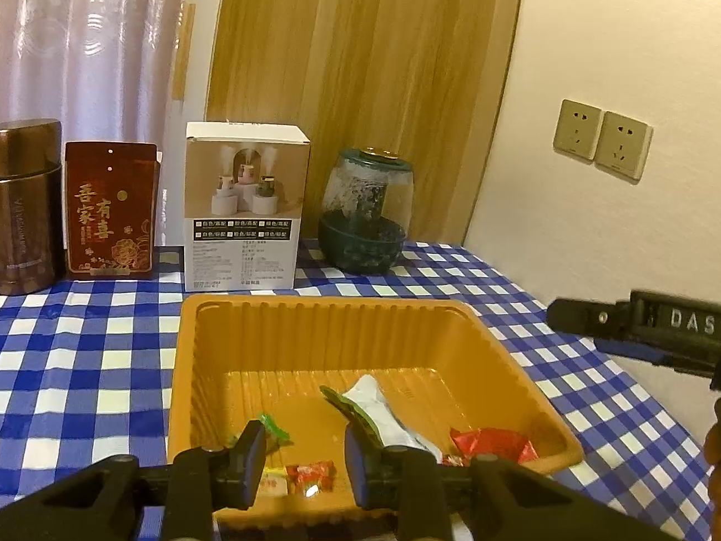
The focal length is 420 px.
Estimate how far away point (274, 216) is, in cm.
45.0
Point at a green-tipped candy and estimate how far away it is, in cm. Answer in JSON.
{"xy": [275, 427], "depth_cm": 31.1}
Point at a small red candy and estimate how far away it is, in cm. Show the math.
Pixel: (313, 475)
Opposite edges: (288, 483), (334, 477)
Apparent size = √((334 − 288)² + (483 − 477)²) = 46 px
Physical size ≈ 3.1 cm
Distance = focal length × physical size ÷ apparent size = 420 × 3.1 ÷ 46 = 28.3 cm
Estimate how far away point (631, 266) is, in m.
0.443
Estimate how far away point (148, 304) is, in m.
0.433
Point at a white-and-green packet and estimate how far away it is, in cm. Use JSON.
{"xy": [377, 409], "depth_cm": 31.5}
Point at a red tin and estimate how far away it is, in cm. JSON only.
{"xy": [110, 208], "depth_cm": 41.4}
